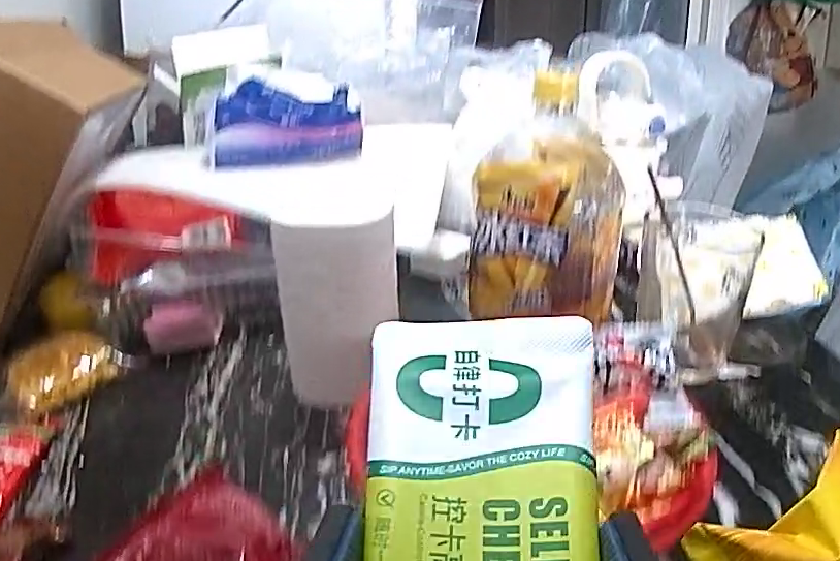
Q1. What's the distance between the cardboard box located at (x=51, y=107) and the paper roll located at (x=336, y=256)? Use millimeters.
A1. 235 millimeters

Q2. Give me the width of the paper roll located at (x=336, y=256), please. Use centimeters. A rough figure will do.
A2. 7 centimeters

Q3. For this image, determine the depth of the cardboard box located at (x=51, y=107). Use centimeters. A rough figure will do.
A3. 33 centimeters

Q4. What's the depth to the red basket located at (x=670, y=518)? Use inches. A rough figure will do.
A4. 10 inches

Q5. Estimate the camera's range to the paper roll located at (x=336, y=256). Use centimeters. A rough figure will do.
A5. 35 centimeters

